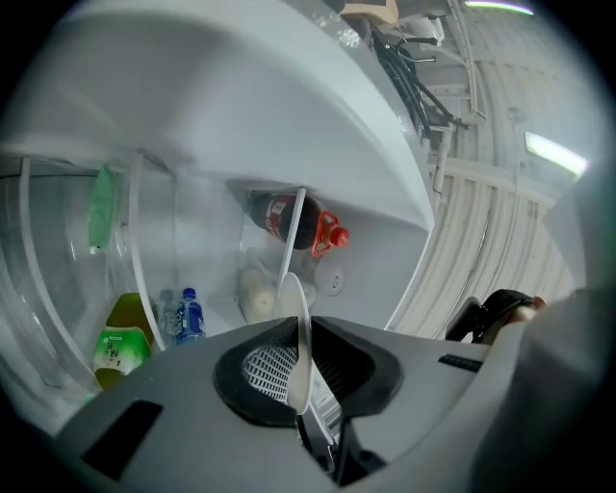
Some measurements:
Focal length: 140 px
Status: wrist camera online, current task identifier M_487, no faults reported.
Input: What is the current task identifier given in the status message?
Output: M_487
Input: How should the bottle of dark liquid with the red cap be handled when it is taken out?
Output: Grip it firmly around its body and lift it slowly, keeping it upright and avoiding shaking it.
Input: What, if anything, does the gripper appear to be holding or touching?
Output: The gripper appears to be holding a thin, pale object with a rounded end between its jaws.
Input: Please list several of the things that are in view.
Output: Refrigerator interior, bottles, gripper, ceiling lights
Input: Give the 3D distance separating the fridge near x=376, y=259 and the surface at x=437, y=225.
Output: 147 cm.
